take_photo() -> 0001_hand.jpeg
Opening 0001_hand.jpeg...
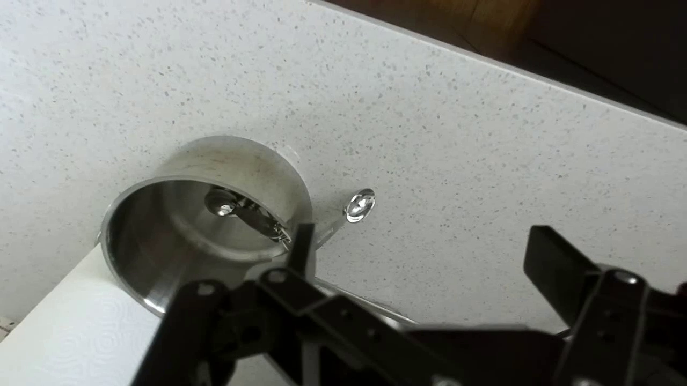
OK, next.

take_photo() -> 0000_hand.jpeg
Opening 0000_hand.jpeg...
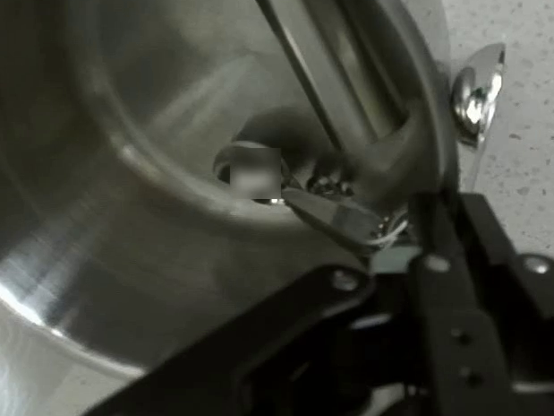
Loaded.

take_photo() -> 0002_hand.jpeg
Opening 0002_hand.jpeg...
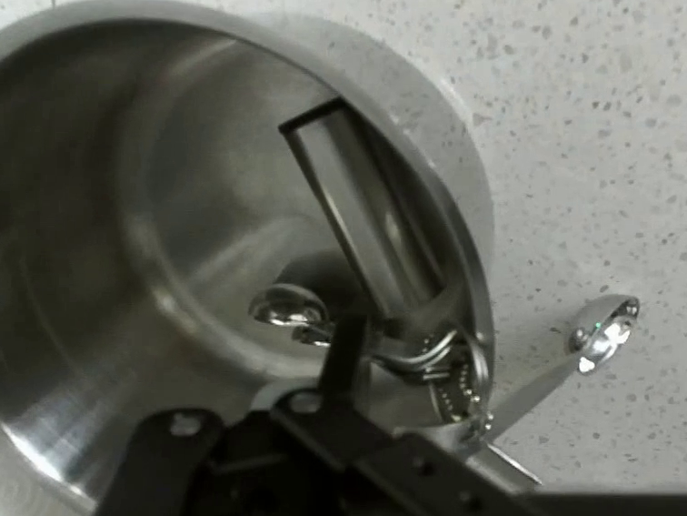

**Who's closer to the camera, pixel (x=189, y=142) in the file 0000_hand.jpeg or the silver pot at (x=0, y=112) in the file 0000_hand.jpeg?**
silver pot at (x=0, y=112) in the file 0000_hand.jpeg

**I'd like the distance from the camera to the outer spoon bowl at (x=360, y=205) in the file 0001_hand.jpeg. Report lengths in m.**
0.406

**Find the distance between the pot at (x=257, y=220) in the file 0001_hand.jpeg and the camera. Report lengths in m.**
0.384

